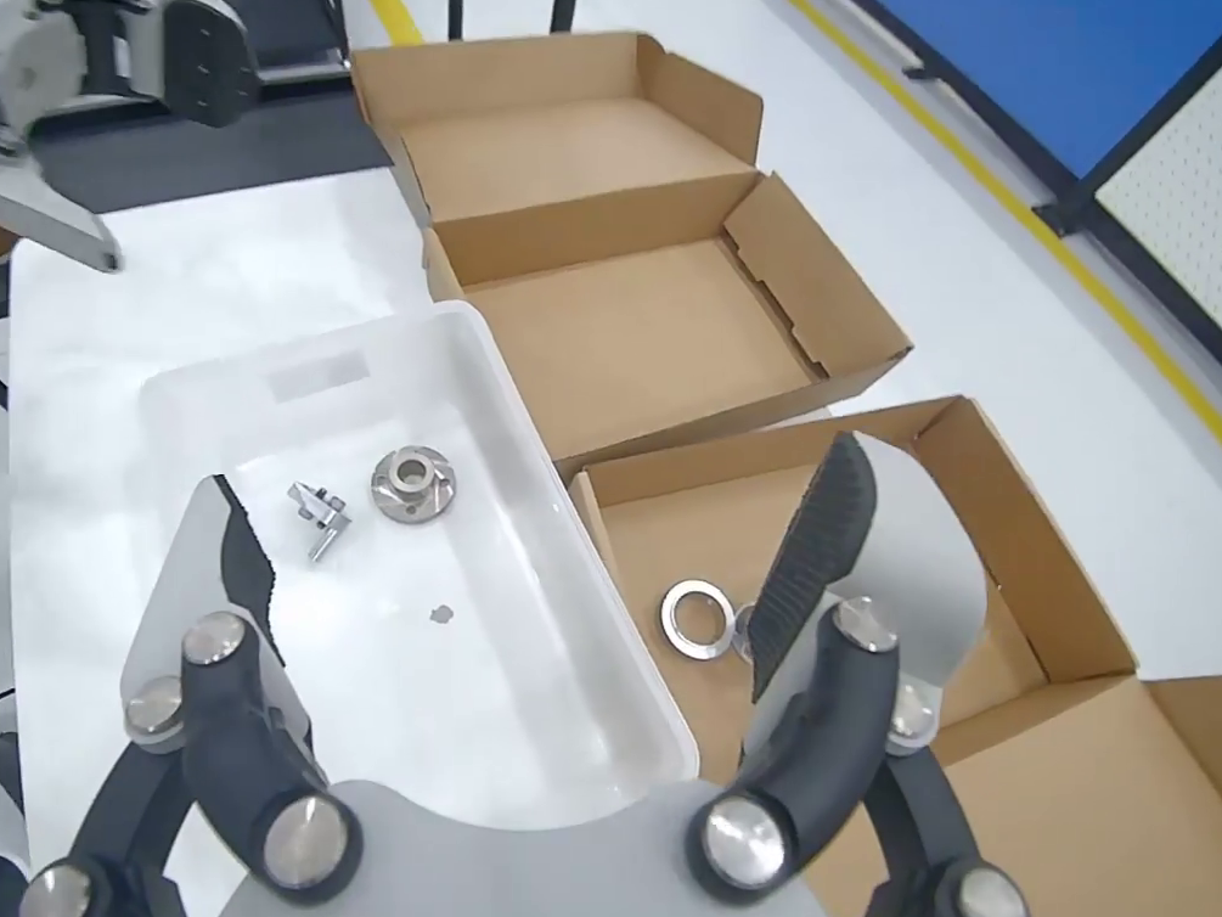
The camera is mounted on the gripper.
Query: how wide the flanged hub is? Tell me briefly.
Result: 5.4 centimeters or so.
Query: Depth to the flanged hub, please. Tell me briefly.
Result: I'd say 38.8 centimeters.
